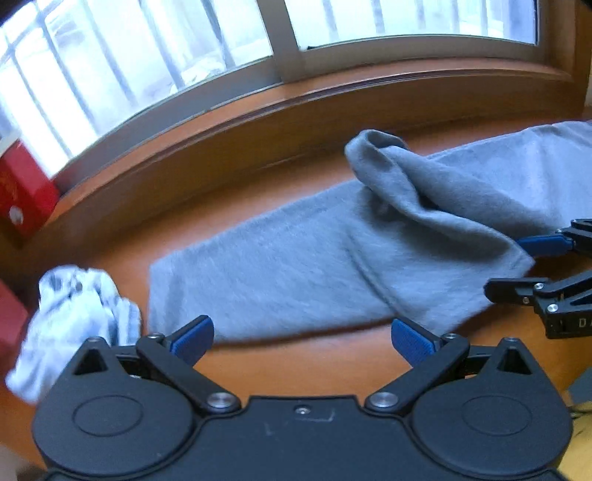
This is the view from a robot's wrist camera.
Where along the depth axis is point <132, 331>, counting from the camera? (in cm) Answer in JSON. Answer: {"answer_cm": 28.3}
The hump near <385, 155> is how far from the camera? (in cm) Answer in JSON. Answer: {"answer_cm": 27.3}
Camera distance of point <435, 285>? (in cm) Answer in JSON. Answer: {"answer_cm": 24.2}
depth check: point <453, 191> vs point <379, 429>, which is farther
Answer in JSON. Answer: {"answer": "point <453, 191>"}
